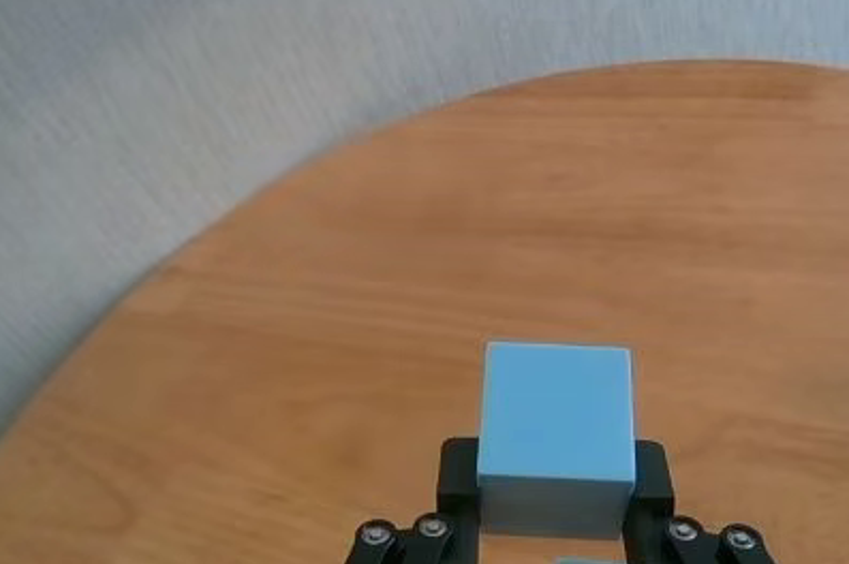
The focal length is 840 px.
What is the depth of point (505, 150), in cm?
48.1
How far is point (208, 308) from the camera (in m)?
0.457
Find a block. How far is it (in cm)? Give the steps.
Location: (559, 460)
Endpoints: (553, 536), (561, 346)
Apparent size = √((561 - 553)² + (536 - 346)²) = 190 px
Physical size ≈ 3.8 cm
Depth = focal length × physical size / apparent size = 840 × 3.8 / 190 = 16.8 cm
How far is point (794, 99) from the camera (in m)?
0.446
